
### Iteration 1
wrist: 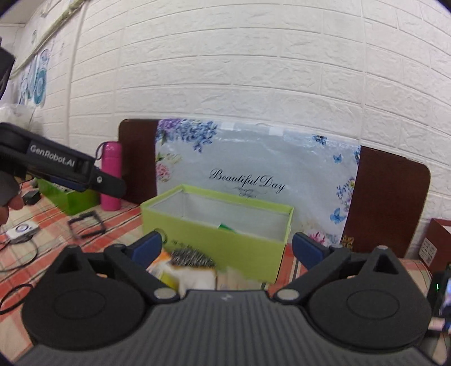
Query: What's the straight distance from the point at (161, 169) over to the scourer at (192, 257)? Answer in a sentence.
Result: Going straight from the point at (161, 169) to the scourer at (192, 257) covers 27.6 centimeters.
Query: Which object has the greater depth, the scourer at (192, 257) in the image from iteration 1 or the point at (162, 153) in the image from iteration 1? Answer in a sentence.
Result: Comparing how far the scourer at (192, 257) in the image from iteration 1 and the point at (162, 153) in the image from iteration 1 are from the camera, the farther is the point at (162, 153) in the image from iteration 1.
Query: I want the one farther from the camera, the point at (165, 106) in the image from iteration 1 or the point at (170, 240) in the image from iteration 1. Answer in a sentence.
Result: Of the pair the point at (165, 106) in the image from iteration 1 and the point at (170, 240) in the image from iteration 1, the one farther out is the point at (165, 106) in the image from iteration 1.

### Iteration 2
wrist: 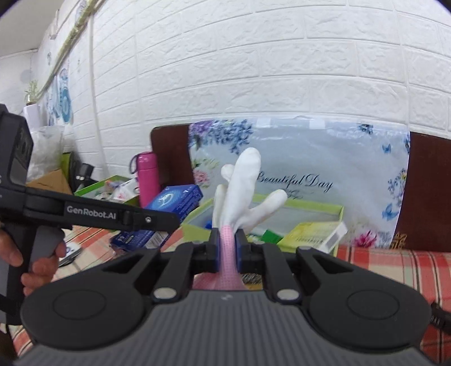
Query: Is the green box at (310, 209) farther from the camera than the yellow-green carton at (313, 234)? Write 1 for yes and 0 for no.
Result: 1
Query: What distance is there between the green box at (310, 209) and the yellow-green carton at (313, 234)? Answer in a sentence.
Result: As the crow flies, the green box at (310, 209) to the yellow-green carton at (313, 234) is 9.9 centimeters.
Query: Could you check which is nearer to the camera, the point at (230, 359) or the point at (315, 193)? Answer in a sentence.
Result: Looking at the point at (230, 359) and the point at (315, 193), the camera sits closer to the point at (230, 359).

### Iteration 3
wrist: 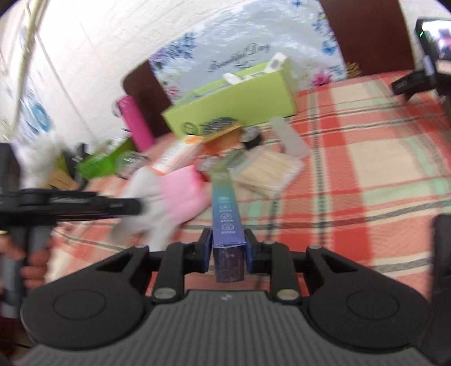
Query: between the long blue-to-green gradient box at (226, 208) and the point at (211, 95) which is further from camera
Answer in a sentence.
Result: Between the point at (211, 95) and the long blue-to-green gradient box at (226, 208), the one that lies farther from the camera is the point at (211, 95).

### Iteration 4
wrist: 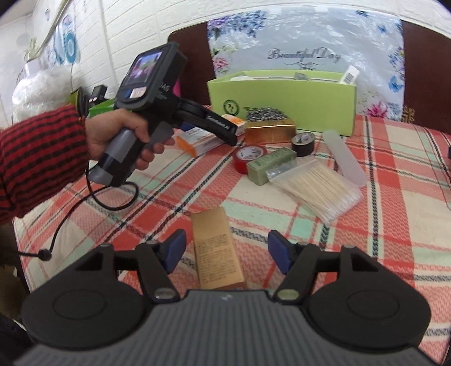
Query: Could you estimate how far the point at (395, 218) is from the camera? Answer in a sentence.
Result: From where the picture was taken, the point at (395, 218) is about 16.2 centimeters away.
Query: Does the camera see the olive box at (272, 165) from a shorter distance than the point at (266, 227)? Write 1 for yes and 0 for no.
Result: 0

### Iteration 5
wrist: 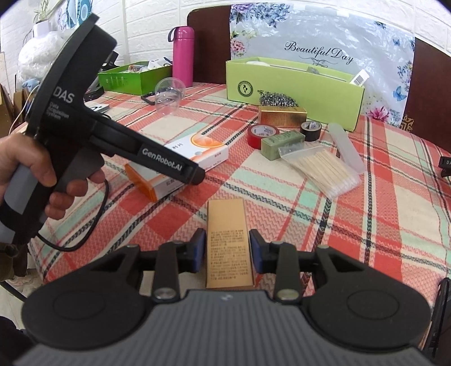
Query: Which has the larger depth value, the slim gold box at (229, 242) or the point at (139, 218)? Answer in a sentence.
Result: Depth comparison of the slim gold box at (229, 242) and the point at (139, 218): the farther is the point at (139, 218).
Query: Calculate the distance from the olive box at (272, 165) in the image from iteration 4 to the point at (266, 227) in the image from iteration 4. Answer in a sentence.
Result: A string stretched from the olive box at (272, 165) in the image from iteration 4 to the point at (266, 227) in the image from iteration 4 would measure 8.1 centimeters.
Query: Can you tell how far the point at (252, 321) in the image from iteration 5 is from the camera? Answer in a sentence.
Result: The camera is separated from the point at (252, 321) in the image from iteration 5 by 4.5 centimeters.
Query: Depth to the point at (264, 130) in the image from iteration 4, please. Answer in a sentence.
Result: The image puts the point at (264, 130) in the image from iteration 4 at a depth of 30.9 centimeters.
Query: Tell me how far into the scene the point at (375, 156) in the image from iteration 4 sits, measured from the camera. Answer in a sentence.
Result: From the lens, the point at (375, 156) in the image from iteration 4 is about 24.9 centimeters away.
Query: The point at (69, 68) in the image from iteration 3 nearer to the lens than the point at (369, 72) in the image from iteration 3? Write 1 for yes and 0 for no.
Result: 0
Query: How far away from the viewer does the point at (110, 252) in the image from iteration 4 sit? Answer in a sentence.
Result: From the lens, the point at (110, 252) in the image from iteration 4 is about 7.6 centimeters away.
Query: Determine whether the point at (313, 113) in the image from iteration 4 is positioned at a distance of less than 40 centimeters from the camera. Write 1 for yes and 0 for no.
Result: 1
